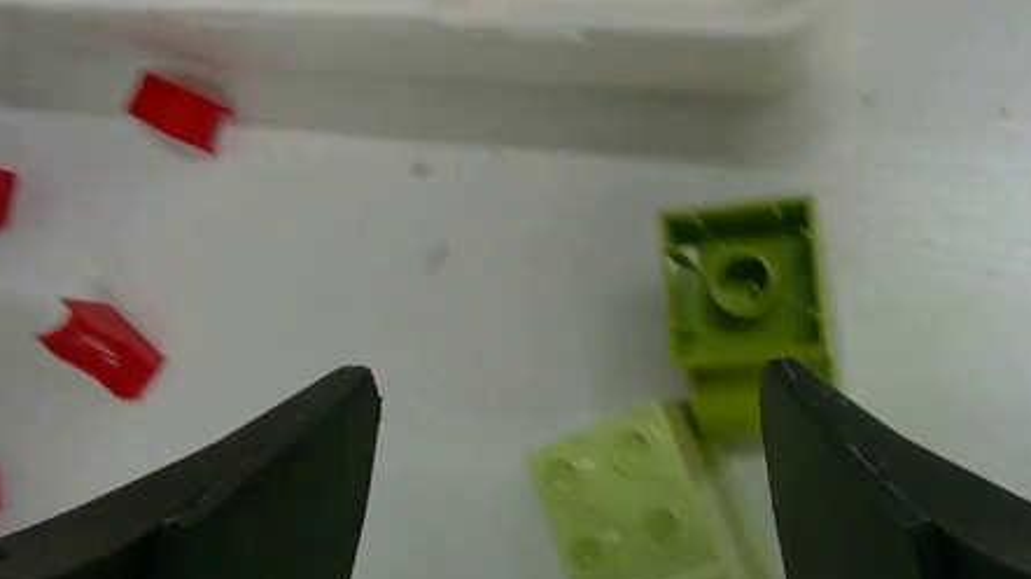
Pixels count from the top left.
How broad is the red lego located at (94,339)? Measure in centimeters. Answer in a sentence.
A gripper closing on the red lego located at (94,339) needs an opening of about 1.9 centimetres.

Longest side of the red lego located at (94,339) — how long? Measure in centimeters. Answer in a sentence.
The longest visible dimension of the red lego located at (94,339) is 3.0 centimetres.

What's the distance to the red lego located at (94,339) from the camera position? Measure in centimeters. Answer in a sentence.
From the look of it, the red lego located at (94,339) is 28.0 centimetres from the camera.

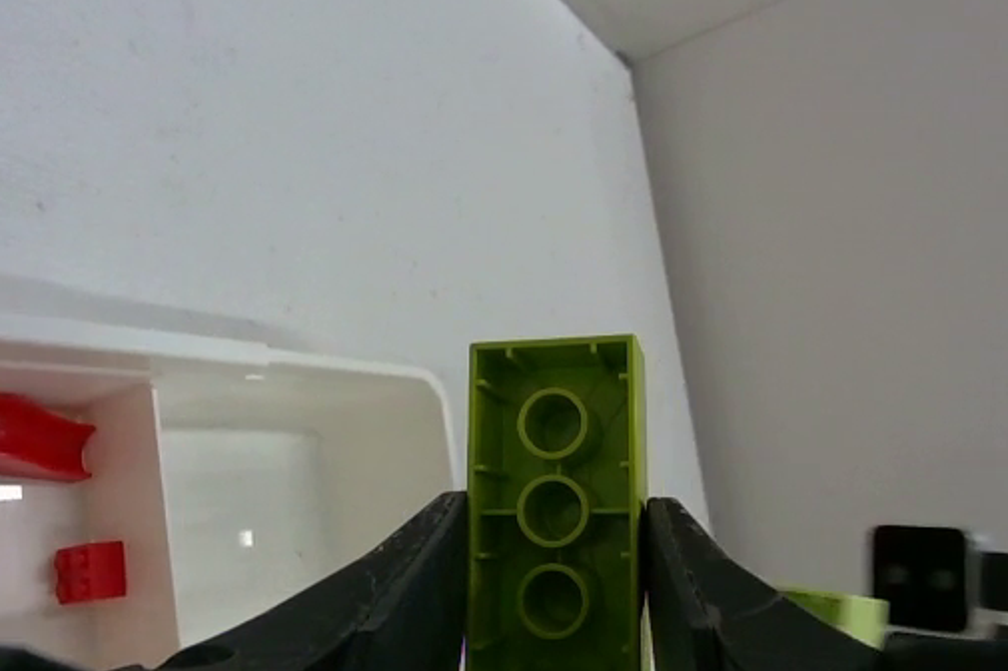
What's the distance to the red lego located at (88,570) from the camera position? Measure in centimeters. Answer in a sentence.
From the look of it, the red lego located at (88,570) is 21.4 centimetres from the camera.

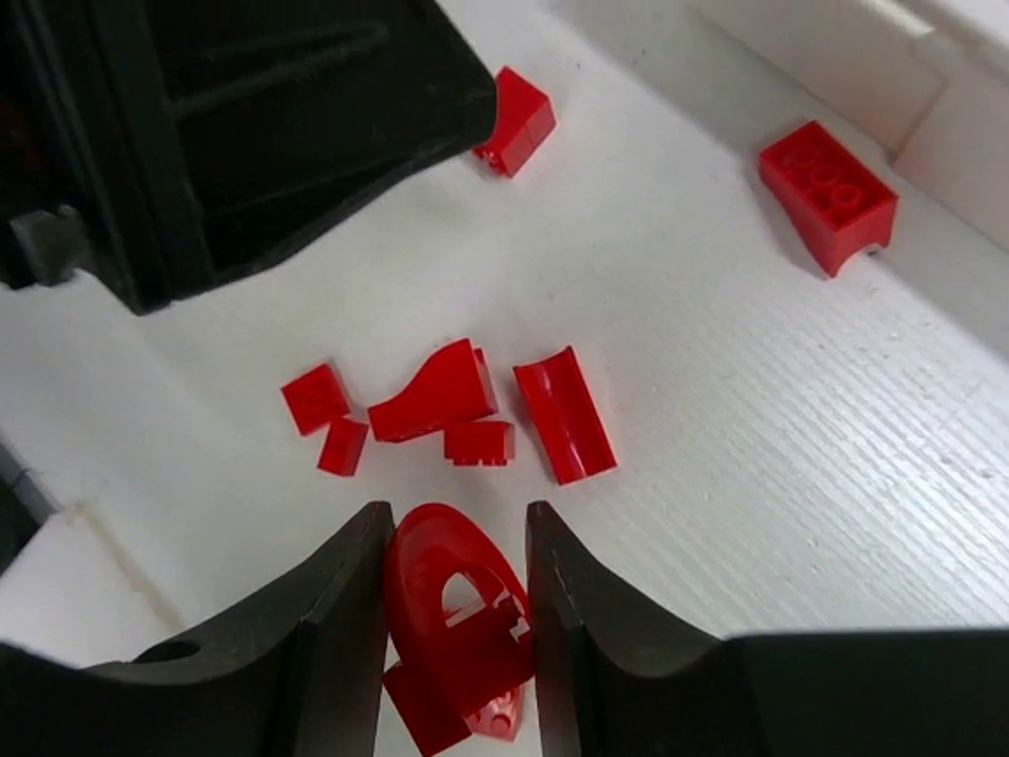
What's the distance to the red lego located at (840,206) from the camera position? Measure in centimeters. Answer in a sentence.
From the look of it, the red lego located at (840,206) is 15.9 centimetres from the camera.

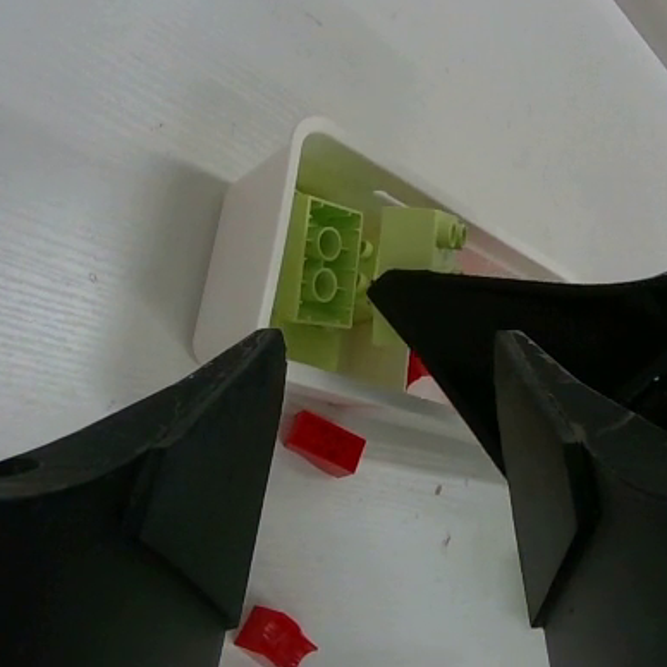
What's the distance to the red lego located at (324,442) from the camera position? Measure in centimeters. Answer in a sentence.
From the look of it, the red lego located at (324,442) is 28.6 centimetres from the camera.

